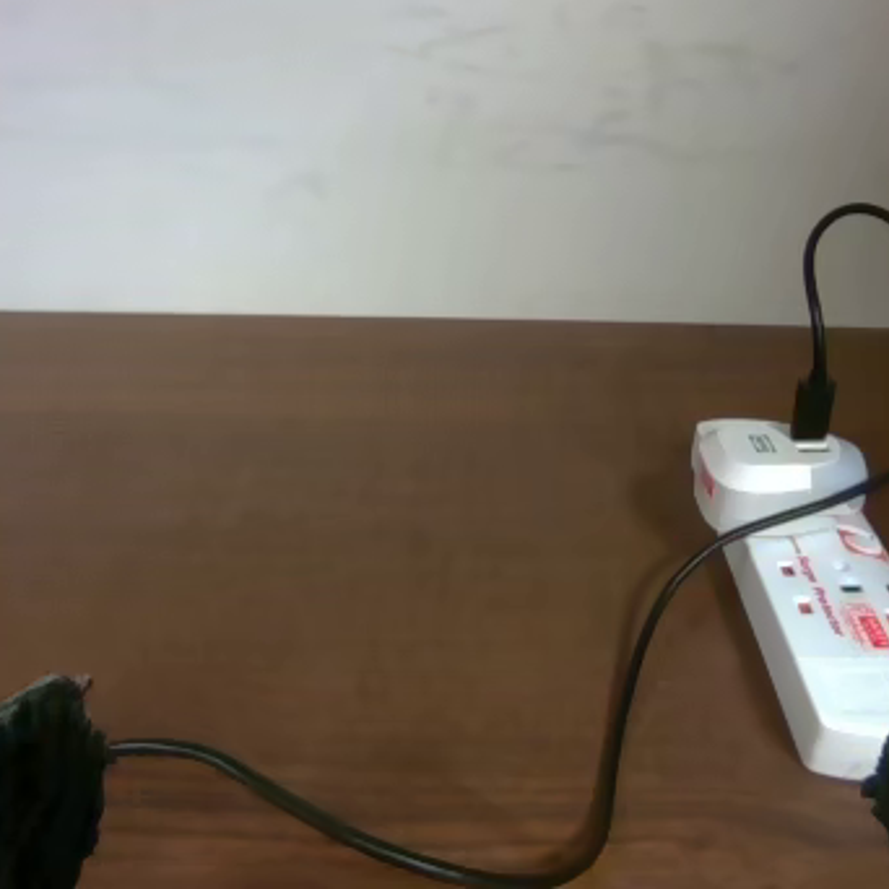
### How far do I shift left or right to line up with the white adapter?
12.9 cm to the right

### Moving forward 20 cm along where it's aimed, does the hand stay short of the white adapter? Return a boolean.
false

